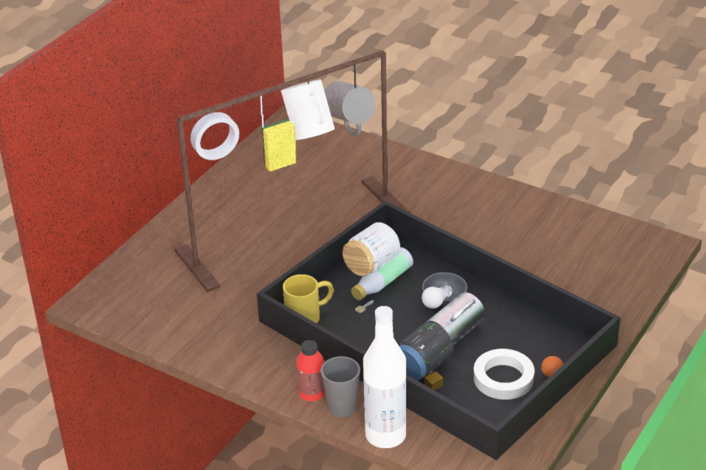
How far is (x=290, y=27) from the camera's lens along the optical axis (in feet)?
18.492

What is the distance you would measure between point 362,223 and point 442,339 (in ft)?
1.350

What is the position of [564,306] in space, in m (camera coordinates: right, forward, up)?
(0.424, 2.922, -0.144)

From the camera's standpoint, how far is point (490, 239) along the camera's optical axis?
124.60 inches

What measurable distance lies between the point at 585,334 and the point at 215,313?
752mm

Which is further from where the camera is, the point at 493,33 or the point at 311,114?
the point at 493,33

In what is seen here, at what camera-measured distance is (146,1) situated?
9.790 ft

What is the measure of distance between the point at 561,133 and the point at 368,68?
2.624 ft

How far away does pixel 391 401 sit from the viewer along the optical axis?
2.615m

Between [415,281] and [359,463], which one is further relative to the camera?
[359,463]

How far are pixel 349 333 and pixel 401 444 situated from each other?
0.319m

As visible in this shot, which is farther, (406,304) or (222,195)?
(222,195)

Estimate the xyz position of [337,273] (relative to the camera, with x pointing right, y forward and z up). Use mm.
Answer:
(-33, 3081, -82)

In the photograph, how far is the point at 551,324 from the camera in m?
2.937

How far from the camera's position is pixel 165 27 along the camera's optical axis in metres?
3.068

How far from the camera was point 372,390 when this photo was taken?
102.59 inches

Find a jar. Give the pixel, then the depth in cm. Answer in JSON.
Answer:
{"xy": [371, 249], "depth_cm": 295.0}

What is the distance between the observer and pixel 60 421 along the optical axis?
10.528ft
